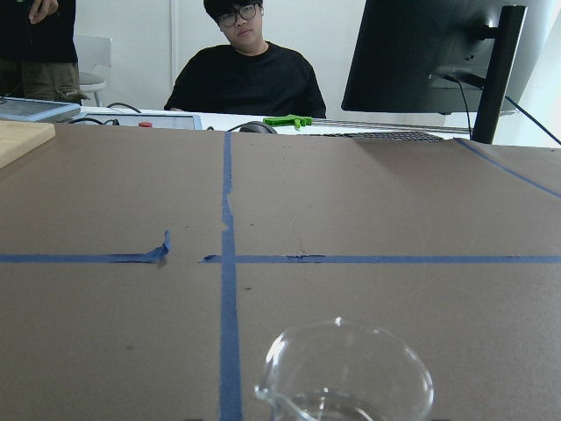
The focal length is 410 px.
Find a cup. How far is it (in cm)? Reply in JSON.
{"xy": [337, 368], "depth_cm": 20.6}
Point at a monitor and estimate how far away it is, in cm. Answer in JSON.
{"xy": [415, 47], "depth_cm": 72.5}
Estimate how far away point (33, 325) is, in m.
0.217
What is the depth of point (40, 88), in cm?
146.8
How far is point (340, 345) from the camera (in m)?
0.222
